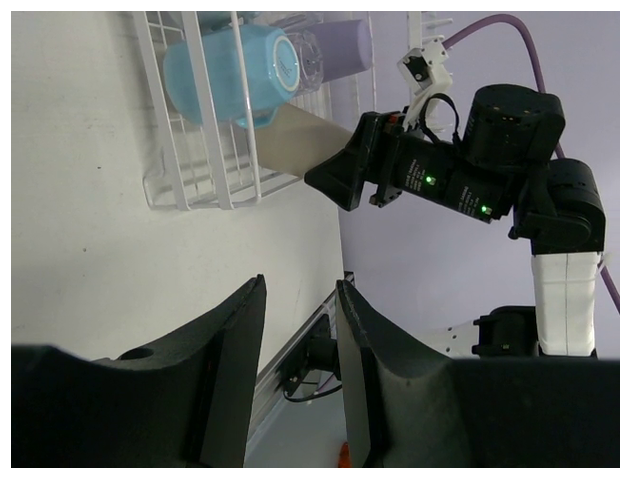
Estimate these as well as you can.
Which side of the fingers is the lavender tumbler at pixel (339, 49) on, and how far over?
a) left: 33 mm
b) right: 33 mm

b

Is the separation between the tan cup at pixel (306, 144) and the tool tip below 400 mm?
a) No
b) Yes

b

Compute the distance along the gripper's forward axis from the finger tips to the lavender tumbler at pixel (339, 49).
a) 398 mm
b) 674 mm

a

